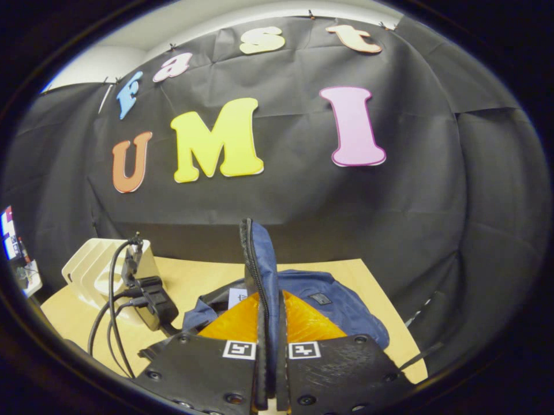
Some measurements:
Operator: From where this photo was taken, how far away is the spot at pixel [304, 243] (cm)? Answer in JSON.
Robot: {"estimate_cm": 59.8}
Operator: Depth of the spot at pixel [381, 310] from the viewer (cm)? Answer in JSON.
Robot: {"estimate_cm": 34.4}
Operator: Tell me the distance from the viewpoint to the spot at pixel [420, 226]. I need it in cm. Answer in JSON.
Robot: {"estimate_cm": 49.5}
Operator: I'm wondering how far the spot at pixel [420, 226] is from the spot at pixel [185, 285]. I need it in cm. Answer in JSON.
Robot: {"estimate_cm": 79.4}
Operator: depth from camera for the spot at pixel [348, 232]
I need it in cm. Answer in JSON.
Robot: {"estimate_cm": 56.5}
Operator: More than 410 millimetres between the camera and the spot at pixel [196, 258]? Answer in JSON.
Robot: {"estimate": true}
